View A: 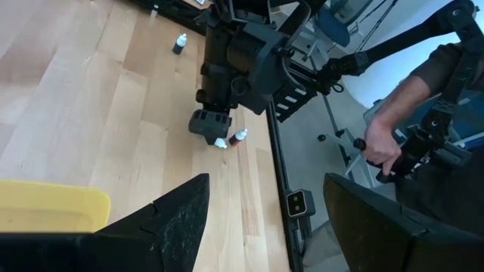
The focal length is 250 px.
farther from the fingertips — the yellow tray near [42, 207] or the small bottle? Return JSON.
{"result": "small bottle"}
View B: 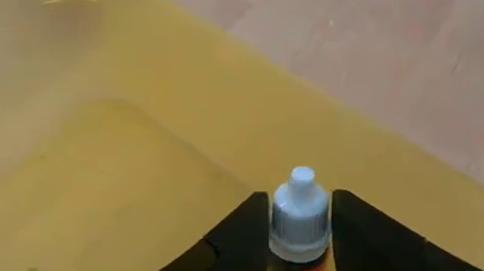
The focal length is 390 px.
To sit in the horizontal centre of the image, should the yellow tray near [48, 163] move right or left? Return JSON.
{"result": "right"}
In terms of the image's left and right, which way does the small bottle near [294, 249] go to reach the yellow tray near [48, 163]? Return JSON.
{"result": "left"}
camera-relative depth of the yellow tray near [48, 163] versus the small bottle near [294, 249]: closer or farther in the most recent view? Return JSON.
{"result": "farther"}
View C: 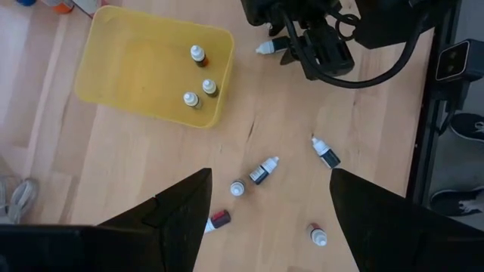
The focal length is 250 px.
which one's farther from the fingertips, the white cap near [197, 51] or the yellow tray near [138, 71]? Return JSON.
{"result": "yellow tray"}
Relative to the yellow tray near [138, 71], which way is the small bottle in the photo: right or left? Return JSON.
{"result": "right"}
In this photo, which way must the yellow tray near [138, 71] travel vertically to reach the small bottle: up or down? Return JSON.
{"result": "down"}
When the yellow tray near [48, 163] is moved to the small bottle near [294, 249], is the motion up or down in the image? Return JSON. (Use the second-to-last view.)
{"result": "down"}
